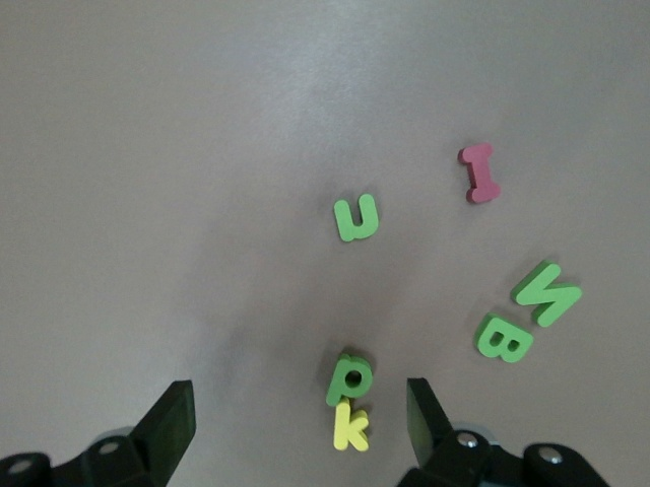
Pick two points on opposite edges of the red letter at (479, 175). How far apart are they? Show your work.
True span: about 3.2 cm
Opposite edges: (473, 146), (485, 202)
Span in the image = sqrt((485 - 473)^2 + (202 - 146)^2) = 57 px
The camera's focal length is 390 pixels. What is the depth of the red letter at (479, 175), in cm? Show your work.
Depth = focal length * true span / span in the image = 390 * 3.2 / 57 = 21.9 cm
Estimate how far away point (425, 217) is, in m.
0.231
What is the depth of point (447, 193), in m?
0.228
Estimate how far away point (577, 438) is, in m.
0.260
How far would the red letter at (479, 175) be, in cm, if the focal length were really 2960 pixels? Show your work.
Depth = focal length * true span / span in the image = 2960 * 3.2 / 57 = 166.2 cm
